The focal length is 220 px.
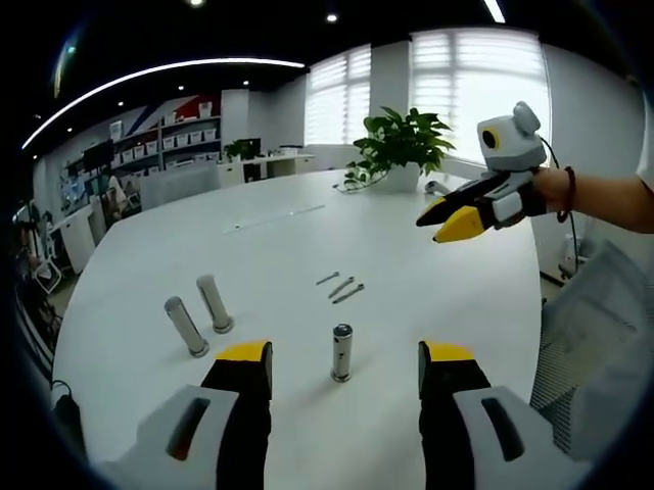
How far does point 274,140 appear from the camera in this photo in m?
4.72

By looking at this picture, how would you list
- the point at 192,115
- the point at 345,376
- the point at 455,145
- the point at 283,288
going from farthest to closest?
the point at 192,115
the point at 455,145
the point at 283,288
the point at 345,376

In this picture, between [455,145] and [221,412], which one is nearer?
[221,412]

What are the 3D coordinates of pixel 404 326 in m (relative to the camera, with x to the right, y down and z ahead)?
(0.069, 0.085, 0.222)

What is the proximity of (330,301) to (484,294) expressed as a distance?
22.6 cm

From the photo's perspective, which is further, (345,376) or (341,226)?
(341,226)

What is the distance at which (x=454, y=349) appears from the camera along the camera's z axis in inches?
3.51

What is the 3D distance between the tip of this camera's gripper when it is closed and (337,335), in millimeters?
23

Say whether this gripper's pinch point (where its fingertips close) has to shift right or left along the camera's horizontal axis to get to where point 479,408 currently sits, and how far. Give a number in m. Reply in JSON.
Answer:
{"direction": "right", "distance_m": 0.042}

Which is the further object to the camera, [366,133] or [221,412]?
[366,133]

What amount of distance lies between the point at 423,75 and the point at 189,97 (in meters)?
4.83

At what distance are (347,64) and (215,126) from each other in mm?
3199

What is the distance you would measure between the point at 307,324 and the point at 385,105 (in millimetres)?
3002

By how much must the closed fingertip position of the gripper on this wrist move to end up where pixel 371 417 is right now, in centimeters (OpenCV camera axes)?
(2.0, 7.4, 1.6)

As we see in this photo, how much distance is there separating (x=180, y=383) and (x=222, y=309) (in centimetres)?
9.5

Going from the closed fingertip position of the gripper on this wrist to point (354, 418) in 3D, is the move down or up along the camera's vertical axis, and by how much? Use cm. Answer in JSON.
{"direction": "down", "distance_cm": 7.4}

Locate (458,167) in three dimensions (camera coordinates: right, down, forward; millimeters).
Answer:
(1289, -898, 2018)

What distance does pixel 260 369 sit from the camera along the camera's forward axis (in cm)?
7.7

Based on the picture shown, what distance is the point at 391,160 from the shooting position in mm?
756

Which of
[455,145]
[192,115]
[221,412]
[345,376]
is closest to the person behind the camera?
[221,412]

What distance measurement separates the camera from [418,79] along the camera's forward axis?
1.94 metres

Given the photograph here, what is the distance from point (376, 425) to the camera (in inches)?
4.89

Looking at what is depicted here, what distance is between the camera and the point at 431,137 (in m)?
0.70

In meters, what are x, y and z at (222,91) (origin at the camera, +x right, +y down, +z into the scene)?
(-2.800, -3.711, 3.473)

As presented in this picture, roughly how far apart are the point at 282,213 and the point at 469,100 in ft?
8.00

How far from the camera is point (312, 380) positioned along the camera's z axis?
0.533 ft

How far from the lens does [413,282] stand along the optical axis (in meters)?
0.30
